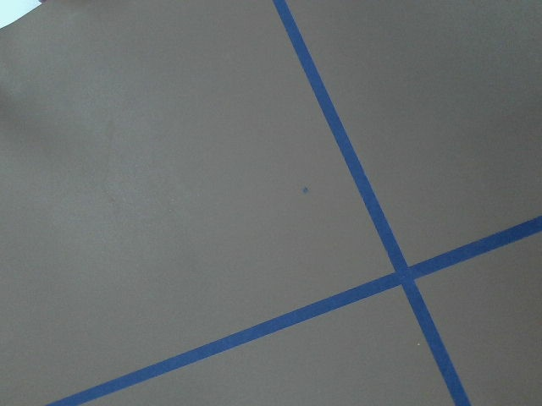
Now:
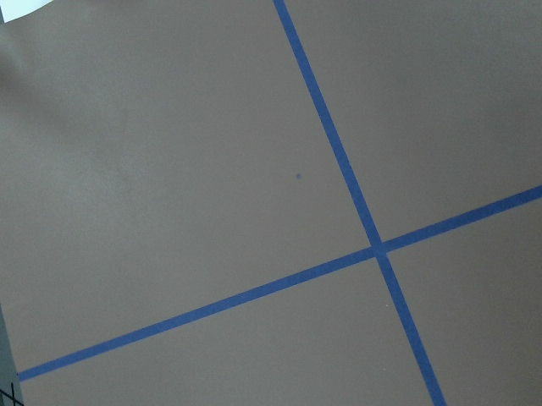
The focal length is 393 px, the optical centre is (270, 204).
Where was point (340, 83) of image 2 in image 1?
[351, 81]
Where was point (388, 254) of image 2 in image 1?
[416, 280]
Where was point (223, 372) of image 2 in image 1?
out of view
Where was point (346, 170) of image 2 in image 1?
[362, 182]
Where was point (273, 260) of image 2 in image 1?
[279, 289]
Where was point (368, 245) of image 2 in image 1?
[393, 271]
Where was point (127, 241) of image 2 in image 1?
[115, 270]
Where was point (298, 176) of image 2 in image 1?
[305, 190]
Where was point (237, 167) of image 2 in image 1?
[235, 182]
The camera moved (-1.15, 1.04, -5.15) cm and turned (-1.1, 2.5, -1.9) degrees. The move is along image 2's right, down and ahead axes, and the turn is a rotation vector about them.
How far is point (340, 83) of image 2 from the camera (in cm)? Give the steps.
Match in image 1: (351, 81)
Lens distortion: small
Without the rotation = (351, 81) rotated by (1.1, -2.5, 1.9) degrees = (338, 76)
Parallax in y = 76 − 83 = -7 px, too small to triangulate
Depth ≈ 37.6 cm
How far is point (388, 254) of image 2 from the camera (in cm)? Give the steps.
Match in image 1: (416, 280)
Lens distortion: small
Without the rotation = (416, 280) rotated by (1.1, -2.5, 1.9) degrees = (394, 276)
Parallax in y = 276 − 254 = 22 px
Pixels from centre = 276 − 204 = 72 px
Depth = (focal length × move down − pixels from centre × move ahead) ÷ parallax = (393 × 1.04 − 72 × (-5.15)) ÷ 22 = (408.72 − (-370.8)) ÷ 22 = 779.52 ÷ 22 = 35.4 cm
